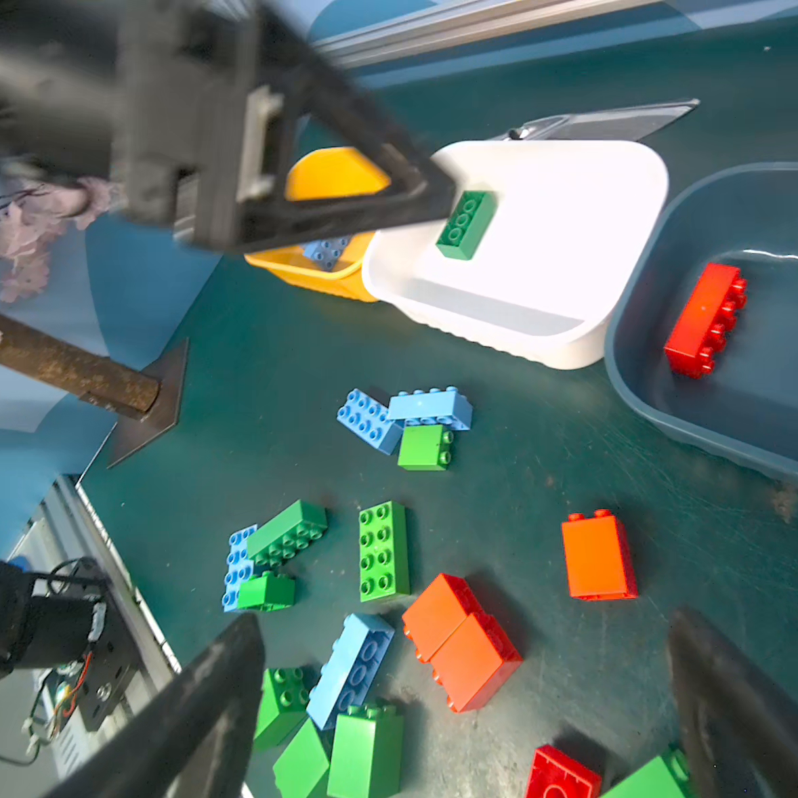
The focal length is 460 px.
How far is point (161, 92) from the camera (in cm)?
12.0
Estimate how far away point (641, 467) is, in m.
0.296
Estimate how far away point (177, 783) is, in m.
0.076
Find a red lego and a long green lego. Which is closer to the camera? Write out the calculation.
Red lego: pixel (706, 320), depth ≈ 28.1 cm
Long green lego: pixel (295, 529), depth ≈ 38.8 cm
Compare the depths: 28.1 < 38.8
Closer: red lego
